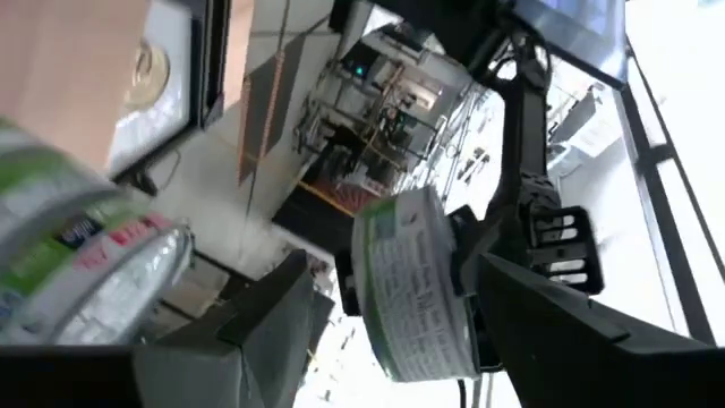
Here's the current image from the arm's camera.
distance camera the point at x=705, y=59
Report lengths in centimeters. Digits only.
251.8
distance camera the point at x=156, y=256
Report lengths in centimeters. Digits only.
15.5
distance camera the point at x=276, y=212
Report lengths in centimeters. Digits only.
581.5
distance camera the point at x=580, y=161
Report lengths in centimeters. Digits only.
377.9
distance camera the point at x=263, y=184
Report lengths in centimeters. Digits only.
464.0
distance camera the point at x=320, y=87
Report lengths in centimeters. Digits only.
483.1
